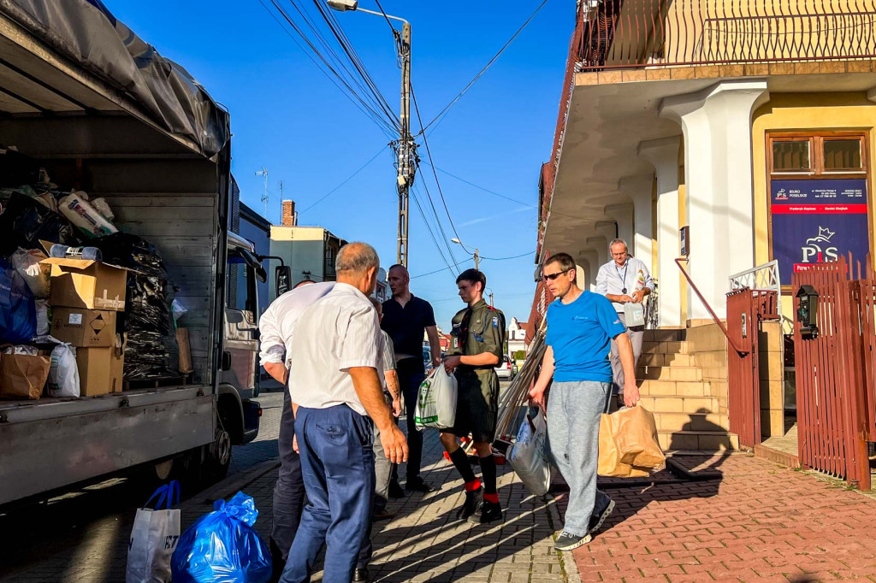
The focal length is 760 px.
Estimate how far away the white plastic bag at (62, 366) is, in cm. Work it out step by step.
Endpoints: (63, 342), (63, 397)
Real span ≈ 35.0 cm
Span in pixels = 397 - 342 = 55 px
Depth = focal length × real span / span in pixels = 760 × 35.0 / 55 = 483.6 cm
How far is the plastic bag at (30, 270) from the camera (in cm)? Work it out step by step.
Endpoints: (14, 251), (48, 297)
Real span ≈ 37.2 cm
Span in pixels = √((48 - 14)² + (297 - 251)²) = 57 px
Depth = focal length × real span / span in pixels = 760 × 37.2 / 57 = 496.0 cm
